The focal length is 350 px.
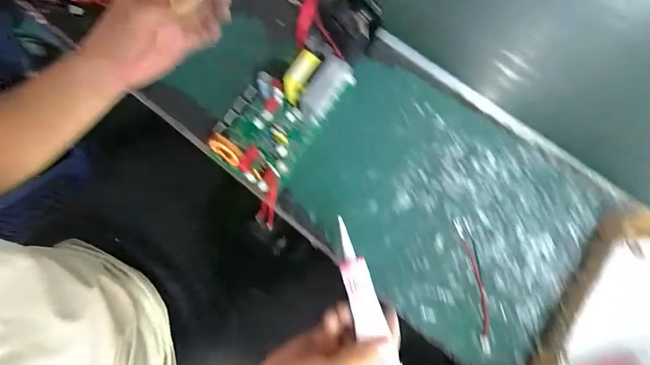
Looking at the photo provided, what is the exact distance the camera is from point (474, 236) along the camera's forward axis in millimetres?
412

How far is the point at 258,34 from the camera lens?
1.612ft

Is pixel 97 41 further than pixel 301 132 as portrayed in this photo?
No

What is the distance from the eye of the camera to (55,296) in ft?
1.003

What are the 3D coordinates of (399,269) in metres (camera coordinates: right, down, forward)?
(0.084, 0.098, 0.400)

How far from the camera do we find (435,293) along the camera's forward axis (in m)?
0.392

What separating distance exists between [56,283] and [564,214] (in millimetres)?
539

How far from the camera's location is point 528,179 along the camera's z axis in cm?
43.2

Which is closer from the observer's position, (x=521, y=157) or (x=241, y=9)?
(x=521, y=157)

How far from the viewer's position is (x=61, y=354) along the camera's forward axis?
0.283 metres

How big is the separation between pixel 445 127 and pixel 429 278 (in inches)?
7.44

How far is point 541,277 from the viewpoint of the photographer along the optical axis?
0.403 m

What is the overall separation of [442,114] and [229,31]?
31.5 cm

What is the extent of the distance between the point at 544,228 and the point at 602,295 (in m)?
0.097

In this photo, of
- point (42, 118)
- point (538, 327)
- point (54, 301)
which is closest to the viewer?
point (54, 301)

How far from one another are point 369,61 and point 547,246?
12.18 inches

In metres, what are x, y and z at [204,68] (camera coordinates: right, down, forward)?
(-0.167, -0.159, 0.489)

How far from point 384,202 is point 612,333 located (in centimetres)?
29.0

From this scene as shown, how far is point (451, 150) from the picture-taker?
0.441 meters

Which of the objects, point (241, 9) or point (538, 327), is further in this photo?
point (241, 9)

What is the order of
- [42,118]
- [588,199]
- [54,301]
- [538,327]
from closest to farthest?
1. [54,301]
2. [42,118]
3. [538,327]
4. [588,199]

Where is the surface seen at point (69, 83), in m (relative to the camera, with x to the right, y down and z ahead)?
(-0.244, -0.095, 0.336)

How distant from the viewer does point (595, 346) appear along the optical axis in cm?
38.8
